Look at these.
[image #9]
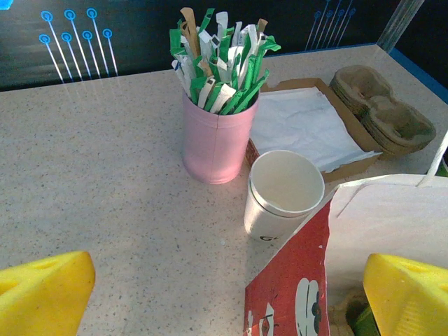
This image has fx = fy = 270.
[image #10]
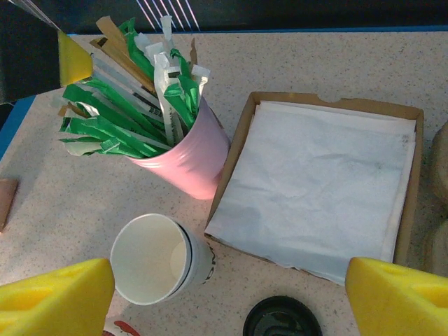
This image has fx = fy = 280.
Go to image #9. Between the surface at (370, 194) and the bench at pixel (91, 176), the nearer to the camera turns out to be the surface at (370, 194).
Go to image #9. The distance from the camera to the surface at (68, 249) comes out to 0.367 m.
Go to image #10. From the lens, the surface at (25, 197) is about 0.538 m away.
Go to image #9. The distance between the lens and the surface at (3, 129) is 0.473 m.
